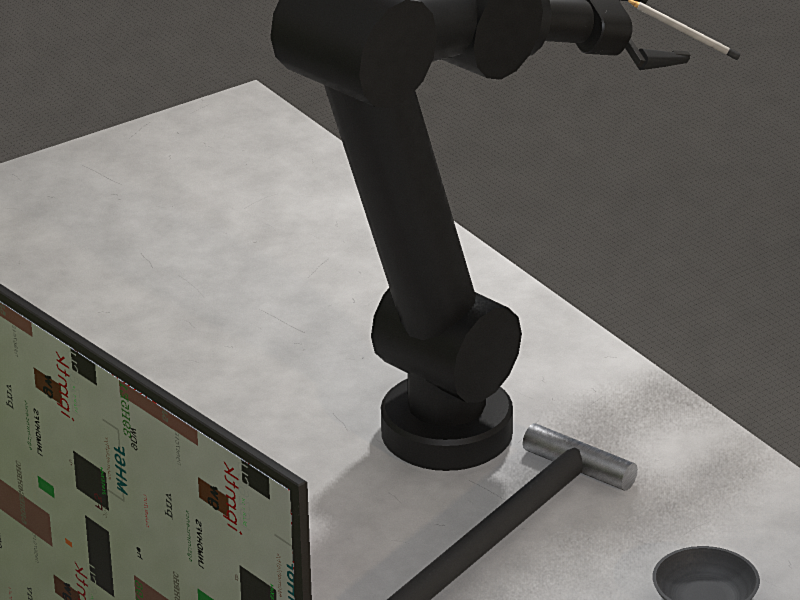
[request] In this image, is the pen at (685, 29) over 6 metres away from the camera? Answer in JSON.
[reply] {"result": false}
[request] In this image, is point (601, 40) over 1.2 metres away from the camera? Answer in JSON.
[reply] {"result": true}
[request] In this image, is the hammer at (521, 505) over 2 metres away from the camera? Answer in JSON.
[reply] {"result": true}
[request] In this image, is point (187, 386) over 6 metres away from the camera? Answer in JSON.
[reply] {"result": false}
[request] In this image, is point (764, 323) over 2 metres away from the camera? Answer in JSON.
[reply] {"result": true}
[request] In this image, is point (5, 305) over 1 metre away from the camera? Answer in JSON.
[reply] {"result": true}
